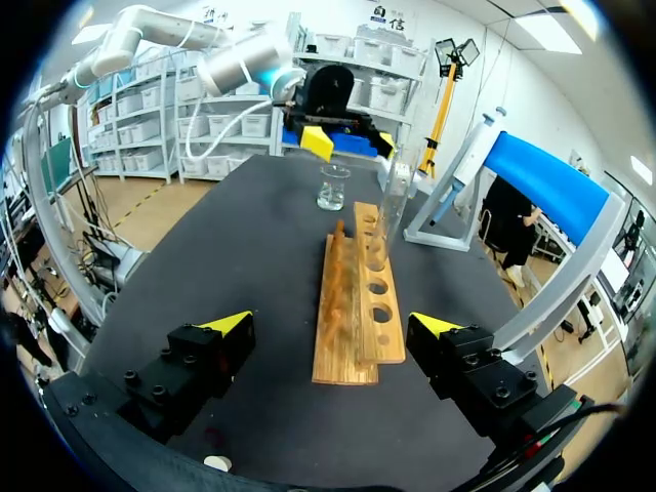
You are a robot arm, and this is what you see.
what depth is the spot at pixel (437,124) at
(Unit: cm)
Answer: I'd say 149.8 cm.
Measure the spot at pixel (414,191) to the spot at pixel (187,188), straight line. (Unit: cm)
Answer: Estimated: 234.0 cm.
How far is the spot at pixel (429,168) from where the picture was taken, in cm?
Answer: It's about 185.8 cm away.
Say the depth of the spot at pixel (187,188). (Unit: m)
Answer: It's roughly 1.959 m from the lens.
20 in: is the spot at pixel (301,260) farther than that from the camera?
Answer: No.
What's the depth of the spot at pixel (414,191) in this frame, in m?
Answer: Looks like 0.589 m.
